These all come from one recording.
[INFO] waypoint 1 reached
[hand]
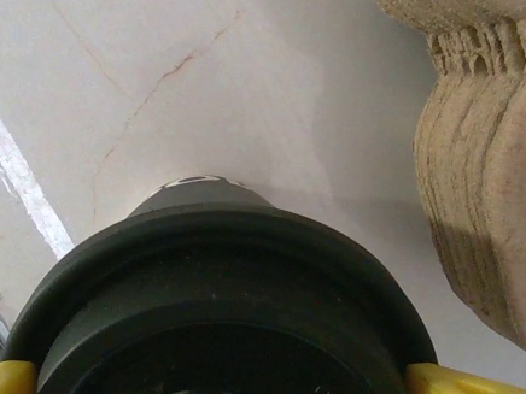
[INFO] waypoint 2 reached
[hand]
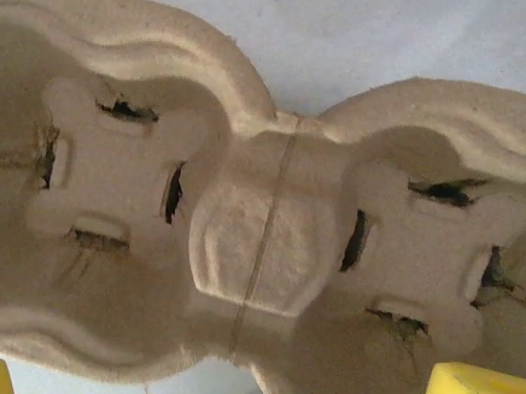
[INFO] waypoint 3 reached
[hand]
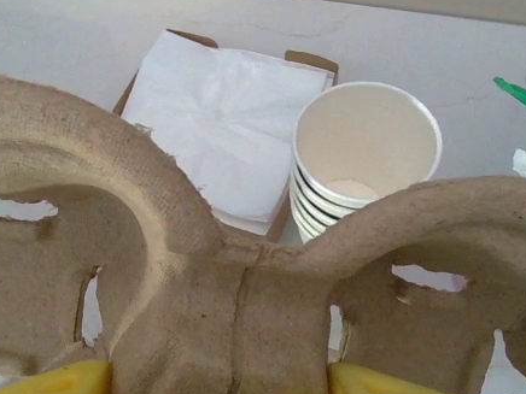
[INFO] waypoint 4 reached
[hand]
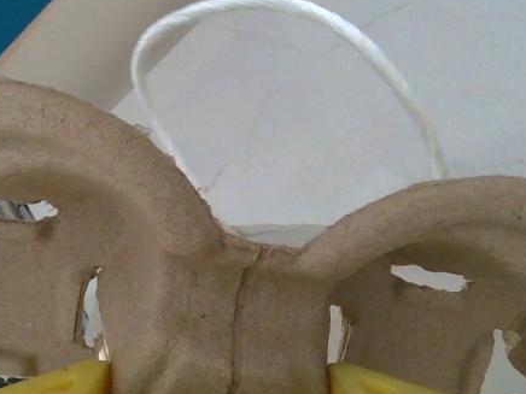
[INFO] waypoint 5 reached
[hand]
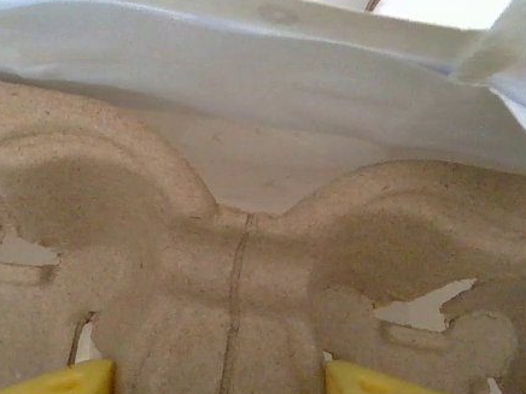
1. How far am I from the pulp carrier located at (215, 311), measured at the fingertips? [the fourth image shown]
around 0.8 in
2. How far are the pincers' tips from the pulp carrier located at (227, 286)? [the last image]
around 0.9 in
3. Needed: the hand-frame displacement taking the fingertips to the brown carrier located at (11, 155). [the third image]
left by 1.3 in / up by 1.8 in / forward by 0.1 in
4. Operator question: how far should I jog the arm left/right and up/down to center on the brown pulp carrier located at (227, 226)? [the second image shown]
right by 0.1 in / up by 0.5 in
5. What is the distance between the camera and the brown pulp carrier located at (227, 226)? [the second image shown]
around 4.9 in
